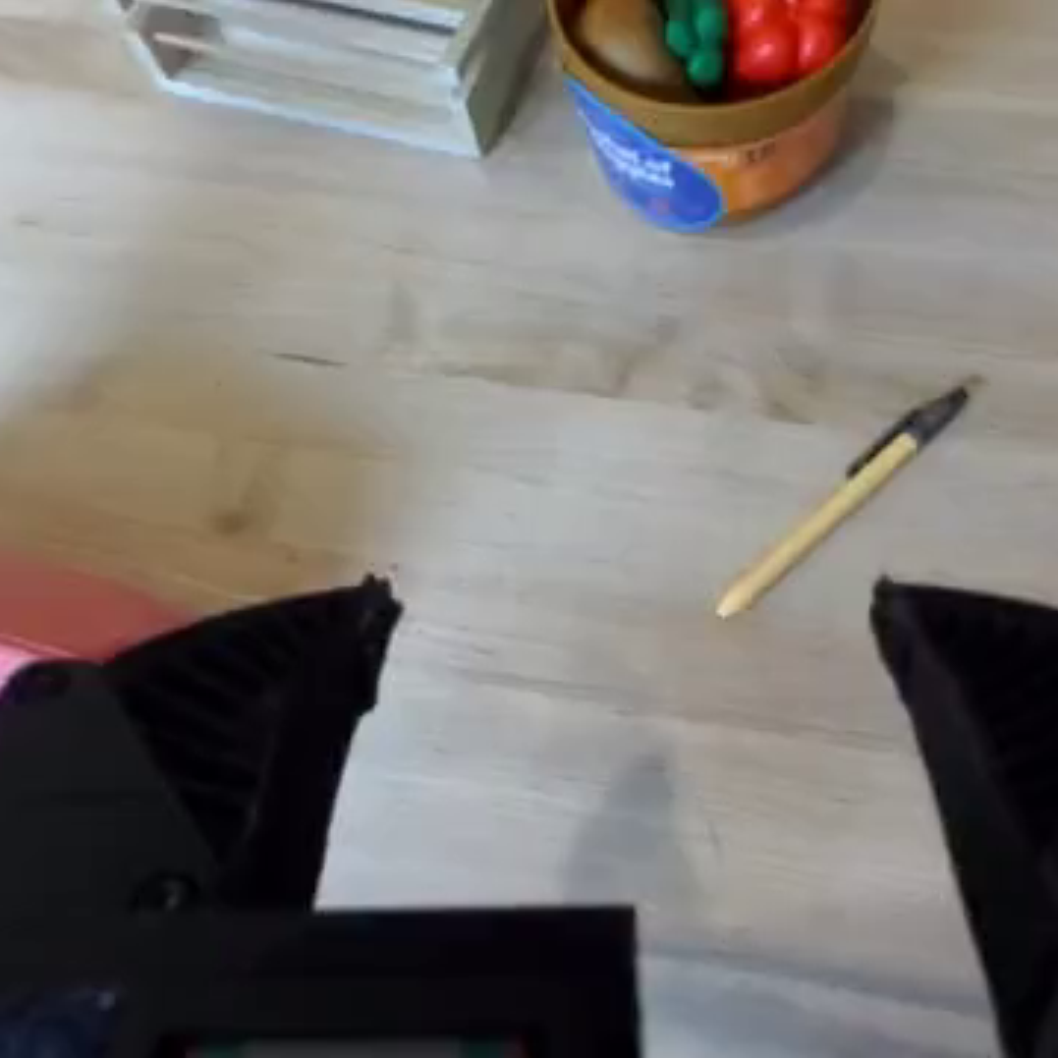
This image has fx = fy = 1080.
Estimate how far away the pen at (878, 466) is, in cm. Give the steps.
True size ≈ 14.8 cm
Edge pixels: (724, 617), (964, 382)
Apparent size = sqrt((964 - 724)^2 + (617 - 382)^2) = 336 px
Depth = focal length * true size / apparent size = 1080 * 14.8 / 336 = 47.6 cm
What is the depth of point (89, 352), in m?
0.520
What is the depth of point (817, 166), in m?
0.489
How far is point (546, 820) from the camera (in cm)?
42.5
